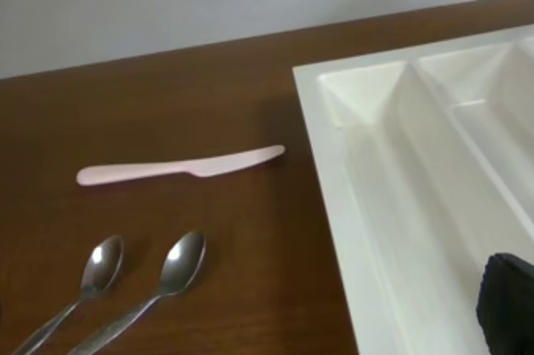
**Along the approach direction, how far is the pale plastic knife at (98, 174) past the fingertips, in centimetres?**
29.2

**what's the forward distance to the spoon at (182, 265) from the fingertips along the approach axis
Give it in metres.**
0.167

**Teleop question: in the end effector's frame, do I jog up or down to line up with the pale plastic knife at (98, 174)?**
down

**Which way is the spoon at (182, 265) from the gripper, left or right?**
left

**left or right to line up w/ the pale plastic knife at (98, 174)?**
left

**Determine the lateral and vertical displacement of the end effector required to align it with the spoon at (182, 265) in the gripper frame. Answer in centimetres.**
left 3.6 and down 15.5

